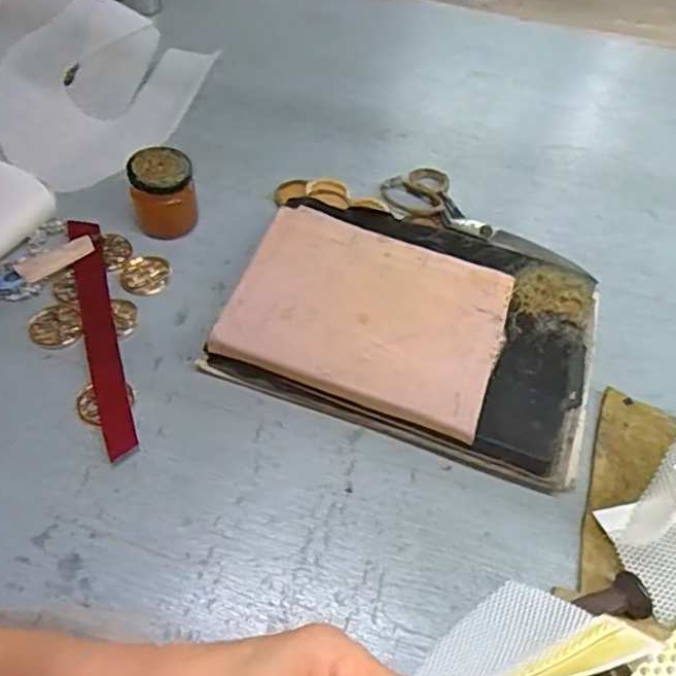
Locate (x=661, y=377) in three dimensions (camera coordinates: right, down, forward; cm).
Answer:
(28.5, 3.5, 55.9)

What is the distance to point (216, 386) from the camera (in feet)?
1.702

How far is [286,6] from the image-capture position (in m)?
0.906

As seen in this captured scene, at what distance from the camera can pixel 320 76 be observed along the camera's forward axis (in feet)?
2.646

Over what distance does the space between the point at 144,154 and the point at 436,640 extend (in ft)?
1.571

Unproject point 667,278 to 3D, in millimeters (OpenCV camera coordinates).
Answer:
(322, -58, 626)

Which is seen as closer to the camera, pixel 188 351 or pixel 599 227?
pixel 188 351

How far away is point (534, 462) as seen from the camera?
46.4 centimetres

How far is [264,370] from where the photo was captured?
49.9 centimetres

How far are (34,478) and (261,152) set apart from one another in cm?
43.0

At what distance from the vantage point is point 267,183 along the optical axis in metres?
0.689

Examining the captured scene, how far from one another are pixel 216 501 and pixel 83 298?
0.234 m

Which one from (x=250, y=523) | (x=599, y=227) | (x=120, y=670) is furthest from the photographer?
(x=599, y=227)

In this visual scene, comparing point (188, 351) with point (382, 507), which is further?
point (188, 351)

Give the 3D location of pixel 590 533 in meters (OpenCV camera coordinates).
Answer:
(0.185, 0.144, 0.457)

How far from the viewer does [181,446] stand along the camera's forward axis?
48.5 centimetres

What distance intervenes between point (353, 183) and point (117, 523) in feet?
1.415

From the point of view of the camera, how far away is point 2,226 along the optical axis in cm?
58.8

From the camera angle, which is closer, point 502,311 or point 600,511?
point 600,511

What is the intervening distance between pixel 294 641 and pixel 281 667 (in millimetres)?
11

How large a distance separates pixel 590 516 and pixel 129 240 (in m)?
0.477

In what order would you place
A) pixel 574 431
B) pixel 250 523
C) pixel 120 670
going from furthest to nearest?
1. pixel 574 431
2. pixel 250 523
3. pixel 120 670

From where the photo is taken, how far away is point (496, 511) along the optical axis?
467 mm
